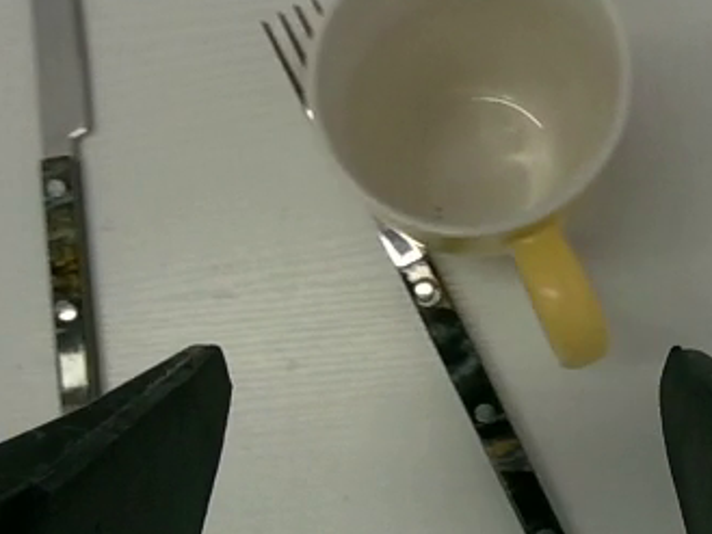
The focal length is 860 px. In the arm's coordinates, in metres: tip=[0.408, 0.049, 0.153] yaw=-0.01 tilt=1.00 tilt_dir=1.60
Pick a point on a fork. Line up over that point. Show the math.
Fork: at (490, 422)
Spot straight below the gripper: (473, 365)
Error right in the picture ~ 0.005 m
Error up in the picture ~ -0.019 m
Picture right, in the arm's axes = (cos(yaw), sin(yaw)) = (cos(-0.01), sin(-0.01)) = (1.000, -0.010)
Picture up, in the arm's axes = (-sin(yaw), cos(yaw)) = (0.010, 1.000)
Move = error right * picture right + error up * picture up = 0.005 * (1.000, -0.010) + (-0.019) * (0.010, 1.000) = (0.005, -0.019) m
Goal = tip + move = (0.408, 0.049) + (0.005, -0.019) = (0.413, 0.030) m
Length of the move = sqrt(0.005**2 + (-0.019)**2) = 0.01965 m
Already lined up (within 0.02 m)? 0.01965 < 0.02, so yes
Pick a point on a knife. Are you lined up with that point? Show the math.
Knife: at (63, 165)
Spot straight below the gripper: (473, 365)
Error right in the picture ~ -0.152 m
Error up in the picture ~ 0.075 m
Picture right, in the arm's axes = (cos(yaw), sin(yaw)) = (cos(-0.01), sin(-0.01)) = (1.000, -0.010)
Picture up, in the arm's axes = (-sin(yaw), cos(yaw)) = (0.010, 1.000)
Move = error right * picture right + error up * picture up = -0.152 * (1.000, -0.010) + 0.075 * (0.010, 1.000) = (-0.151, 0.077) m
Goal = tip + move = (0.408, 0.049) + (-0.151, 0.077) = (0.257, 0.126) m
Length of the move = sqrt((-0.151)**2 + 0.077**2) = 0.169 m
Lined up (within 0.02 m)? 0.169 >= 0.02, so no
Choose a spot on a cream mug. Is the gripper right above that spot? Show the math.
Cream mug: at (479, 89)
Spot straight below the gripper: (473, 365)
Error right in the picture ~ 0.004 m
Error up in the picture ~ 0.096 m
Picture right, in the arm's axes = (cos(yaw), sin(yaw)) = (cos(-0.01), sin(-0.01)) = (1.000, -0.010)
Picture up, in the arm's axes = (-sin(yaw), cos(yaw)) = (0.010, 1.000)
Move = error right * picture right + error up * picture up = 0.004 * (1.000, -0.010) + 0.096 * (0.010, 1.000) = (0.005, 0.096) m
Goal = tip + move = (0.408, 0.049) + (0.005, 0.096) = (0.413, 0.145) m
Length of the move = sqrt(0.005**2 + 0.096**2) = 0.096 m
Lined up (within 0.02 m)? 0.096 >= 0.02, so no
